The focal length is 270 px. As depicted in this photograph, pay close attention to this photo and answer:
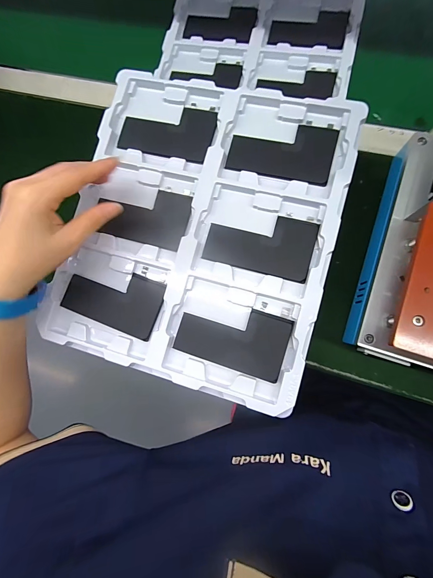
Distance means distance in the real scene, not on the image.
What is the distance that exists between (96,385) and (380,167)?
0.763m

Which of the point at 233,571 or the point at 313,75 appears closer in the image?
the point at 233,571

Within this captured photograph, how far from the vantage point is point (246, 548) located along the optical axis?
163 mm

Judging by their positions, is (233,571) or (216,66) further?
(216,66)

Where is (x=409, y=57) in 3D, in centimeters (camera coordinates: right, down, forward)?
(27.1, -32.5, 38.2)

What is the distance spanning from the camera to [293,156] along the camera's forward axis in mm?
286

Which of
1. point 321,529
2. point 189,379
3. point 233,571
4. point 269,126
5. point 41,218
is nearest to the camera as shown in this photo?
point 233,571

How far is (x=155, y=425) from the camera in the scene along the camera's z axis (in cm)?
78.3

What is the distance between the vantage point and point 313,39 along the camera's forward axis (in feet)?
1.300

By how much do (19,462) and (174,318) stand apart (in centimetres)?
19.4

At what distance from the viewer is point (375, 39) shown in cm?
39.7

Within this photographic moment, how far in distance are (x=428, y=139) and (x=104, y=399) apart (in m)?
0.823

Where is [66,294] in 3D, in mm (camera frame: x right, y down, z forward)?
(-166, 6, 302)

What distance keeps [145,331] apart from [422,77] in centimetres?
49.6

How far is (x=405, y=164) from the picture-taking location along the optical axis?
308 mm

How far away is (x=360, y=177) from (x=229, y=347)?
29.7 centimetres

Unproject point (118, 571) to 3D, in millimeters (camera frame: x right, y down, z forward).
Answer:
(-59, 170, 164)

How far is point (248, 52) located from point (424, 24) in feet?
0.835

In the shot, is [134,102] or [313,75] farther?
[313,75]

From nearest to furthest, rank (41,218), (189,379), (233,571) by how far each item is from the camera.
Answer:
1. (233,571)
2. (41,218)
3. (189,379)

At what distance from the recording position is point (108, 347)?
0.932 ft

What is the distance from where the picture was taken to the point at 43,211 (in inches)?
8.80

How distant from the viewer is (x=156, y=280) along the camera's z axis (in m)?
0.292
